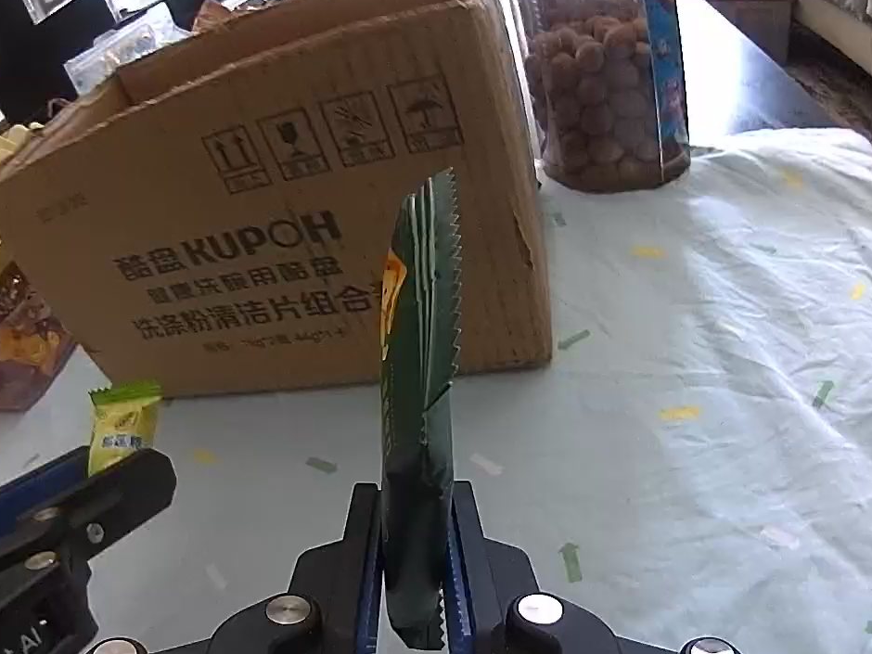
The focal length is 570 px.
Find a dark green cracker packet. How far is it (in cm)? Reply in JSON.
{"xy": [419, 289], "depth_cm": 8.8}
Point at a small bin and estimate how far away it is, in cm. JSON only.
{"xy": [595, 9], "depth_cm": 24.5}
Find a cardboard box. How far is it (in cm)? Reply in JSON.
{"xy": [203, 218], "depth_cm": 19.4}
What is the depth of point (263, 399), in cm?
27.1
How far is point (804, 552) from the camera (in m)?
0.145
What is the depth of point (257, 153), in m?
0.172
